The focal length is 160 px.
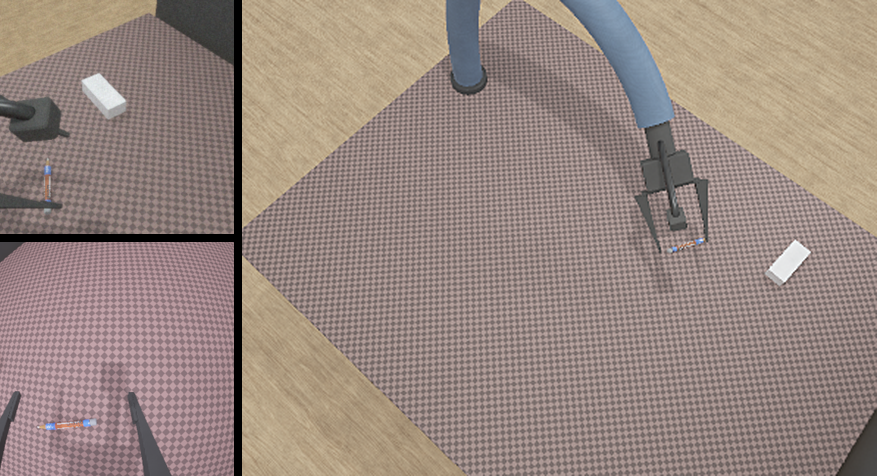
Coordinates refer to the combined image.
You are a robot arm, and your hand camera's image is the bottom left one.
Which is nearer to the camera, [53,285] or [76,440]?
[76,440]

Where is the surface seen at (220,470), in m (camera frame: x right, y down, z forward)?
(0.186, 0.187, 0.200)

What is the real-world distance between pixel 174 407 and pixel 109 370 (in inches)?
4.49

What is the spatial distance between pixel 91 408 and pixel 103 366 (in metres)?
0.067

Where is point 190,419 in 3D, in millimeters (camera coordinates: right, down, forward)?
(114, 92, 226)

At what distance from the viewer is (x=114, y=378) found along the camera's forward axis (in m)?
0.247

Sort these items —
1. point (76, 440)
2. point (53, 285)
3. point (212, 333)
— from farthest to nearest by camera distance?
1. point (53, 285)
2. point (212, 333)
3. point (76, 440)

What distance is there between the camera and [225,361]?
0.242 meters

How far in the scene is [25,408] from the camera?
0.792 feet

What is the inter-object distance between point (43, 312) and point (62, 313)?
0.041 metres

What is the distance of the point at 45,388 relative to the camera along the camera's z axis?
248mm

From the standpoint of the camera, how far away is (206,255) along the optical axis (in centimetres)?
29.5

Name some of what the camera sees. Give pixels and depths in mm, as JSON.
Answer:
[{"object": "pen", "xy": [69, 424], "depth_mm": 224}]

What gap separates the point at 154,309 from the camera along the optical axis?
0.269 meters

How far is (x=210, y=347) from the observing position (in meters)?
0.249

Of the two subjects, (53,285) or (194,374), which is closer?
(194,374)

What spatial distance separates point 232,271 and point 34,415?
1.670 ft

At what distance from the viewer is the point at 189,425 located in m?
0.224
